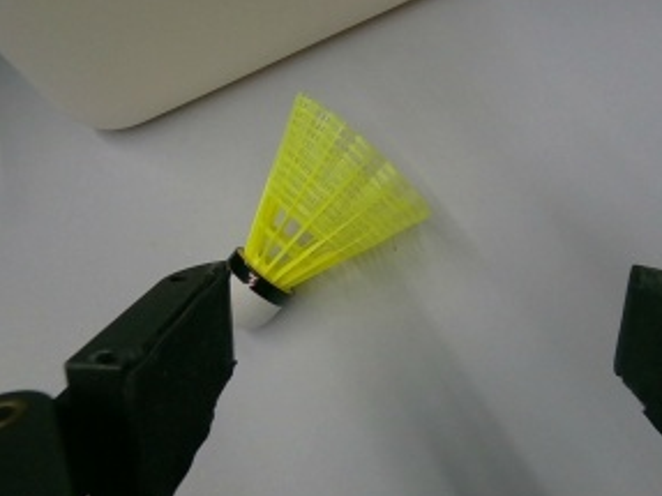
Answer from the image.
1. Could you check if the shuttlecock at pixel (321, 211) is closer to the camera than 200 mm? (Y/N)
Y
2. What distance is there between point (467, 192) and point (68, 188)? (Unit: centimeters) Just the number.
18.8
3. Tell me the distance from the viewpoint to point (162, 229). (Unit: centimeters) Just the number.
22.8
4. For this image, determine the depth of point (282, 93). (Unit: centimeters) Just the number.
25.6
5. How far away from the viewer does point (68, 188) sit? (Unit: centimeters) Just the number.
25.2
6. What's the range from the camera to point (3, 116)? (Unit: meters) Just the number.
0.287
